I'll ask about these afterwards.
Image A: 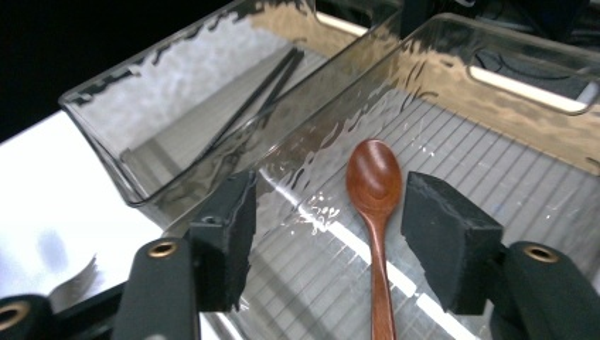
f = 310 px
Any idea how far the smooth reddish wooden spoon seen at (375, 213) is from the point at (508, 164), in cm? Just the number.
11.4
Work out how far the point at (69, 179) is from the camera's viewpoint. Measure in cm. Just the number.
30.7
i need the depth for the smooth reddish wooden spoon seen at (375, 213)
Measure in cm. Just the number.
21.3
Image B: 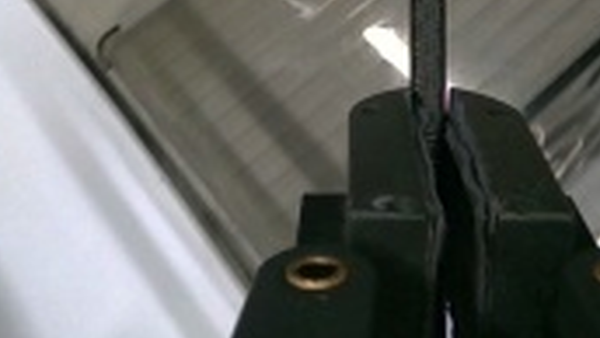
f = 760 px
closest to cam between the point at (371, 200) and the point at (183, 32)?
point at (371, 200)
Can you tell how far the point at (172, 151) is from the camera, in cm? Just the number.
25.6
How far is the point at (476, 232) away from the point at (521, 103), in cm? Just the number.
16.3
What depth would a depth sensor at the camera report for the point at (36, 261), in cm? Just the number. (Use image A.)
25.5
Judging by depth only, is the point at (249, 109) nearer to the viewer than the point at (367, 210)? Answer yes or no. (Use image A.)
No.
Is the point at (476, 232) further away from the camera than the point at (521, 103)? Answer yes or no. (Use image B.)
No.
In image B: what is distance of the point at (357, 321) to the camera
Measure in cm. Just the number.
6.3
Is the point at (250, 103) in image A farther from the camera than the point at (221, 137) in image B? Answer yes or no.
Yes.
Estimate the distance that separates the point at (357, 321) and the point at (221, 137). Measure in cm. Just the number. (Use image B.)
19.4
